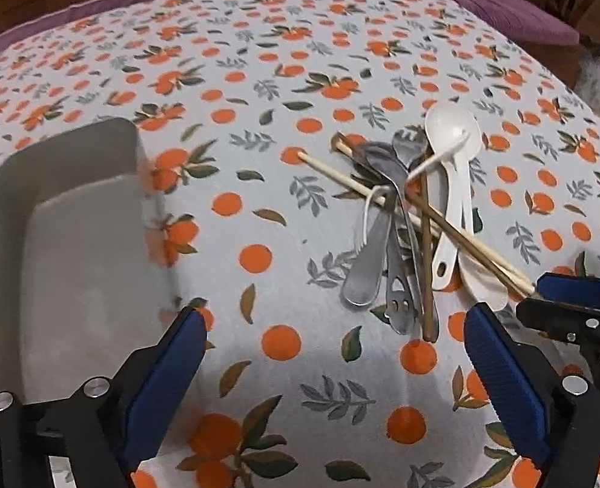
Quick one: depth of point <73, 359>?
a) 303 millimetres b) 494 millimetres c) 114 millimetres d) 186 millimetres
d) 186 millimetres
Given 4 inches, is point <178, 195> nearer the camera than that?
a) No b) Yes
a) No
